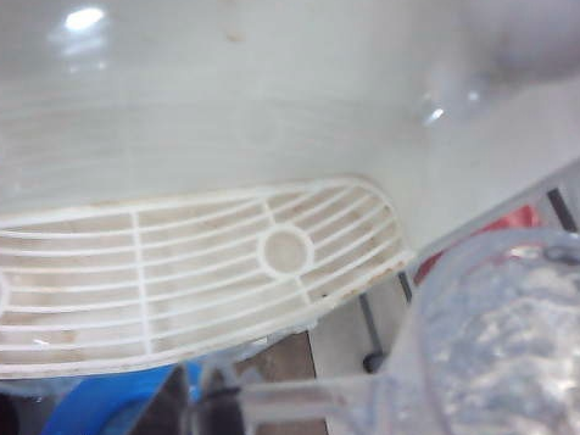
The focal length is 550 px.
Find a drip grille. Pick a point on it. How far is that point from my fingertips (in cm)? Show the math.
Where the fingertips would meet: at (192, 382), depth ≈ 9.5 cm
Drip grille: at (127, 274), depth ≈ 22.2 cm
Ahead = object depth − fingertip depth = 22.2 − 9.5 = 12.7 cm
Right of the fingertips ≈ -3.9 cm
Down from the fingertips ≈ 0.8 cm
Total distance = √(ahead² + right² + down²) = √(12.7² + (-3.9)² + 0.8²) = 13.3 cm
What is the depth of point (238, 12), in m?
0.13
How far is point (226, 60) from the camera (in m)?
0.15
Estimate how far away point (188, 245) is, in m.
0.23
